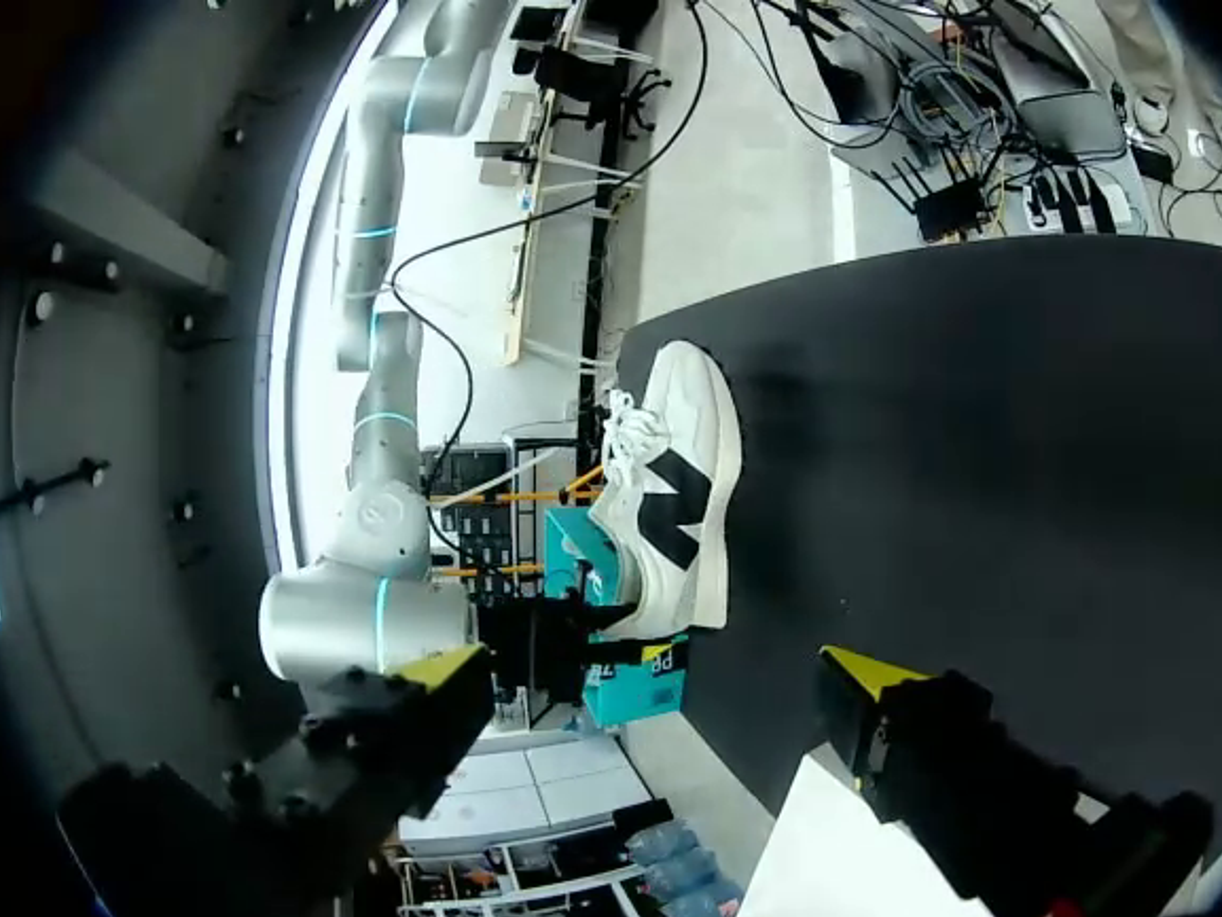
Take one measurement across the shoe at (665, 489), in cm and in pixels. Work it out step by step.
True size ≈ 28.1 cm
Edge pixels: (651, 638), (680, 341)
Size in pixels = √((680 - 651)² + (638 - 341)²) = 298 px
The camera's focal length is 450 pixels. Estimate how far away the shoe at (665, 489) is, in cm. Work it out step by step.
Depth = focal length · true size / size in pixels = 450 · 28.1 / 298 = 42.4 cm
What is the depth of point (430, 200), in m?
2.662
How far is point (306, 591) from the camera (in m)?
0.271
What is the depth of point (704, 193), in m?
1.968
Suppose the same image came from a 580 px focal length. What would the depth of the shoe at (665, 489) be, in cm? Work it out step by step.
Depth = focal length · true size / size in pixels = 580 · 28.1 / 298 = 54.7 cm
